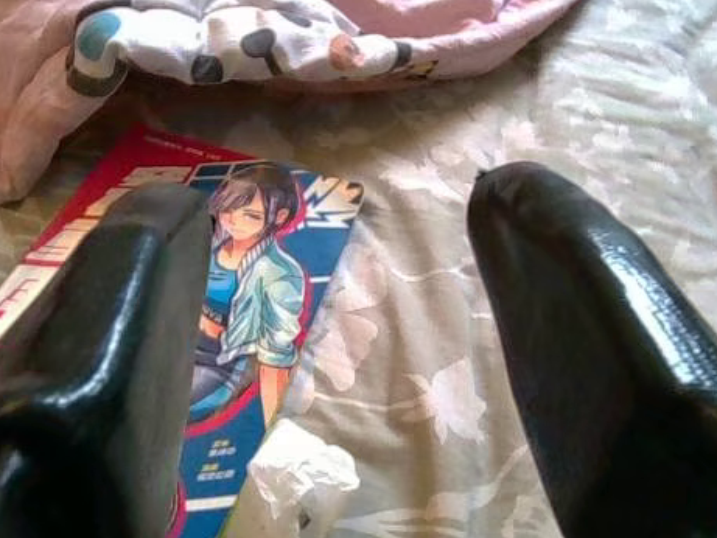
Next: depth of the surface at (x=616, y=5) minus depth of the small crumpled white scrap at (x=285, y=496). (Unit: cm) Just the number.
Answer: 28.4
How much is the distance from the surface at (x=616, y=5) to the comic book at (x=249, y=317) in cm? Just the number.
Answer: 40.6
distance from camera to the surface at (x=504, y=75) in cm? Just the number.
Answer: 43.3
